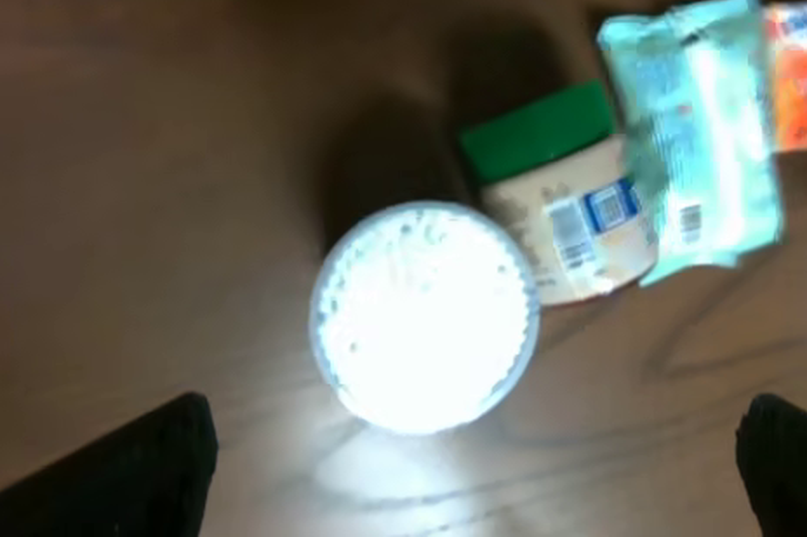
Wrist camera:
**Which way do you tap the pale teal foil packet at (691, 131), right or left in this view, to close the gap between it and the green-lidded plastic jar?**
left

**To bring the pale teal foil packet at (691, 131) toward the green-lidded plastic jar, should the gripper drag it rightward in the image?**
no

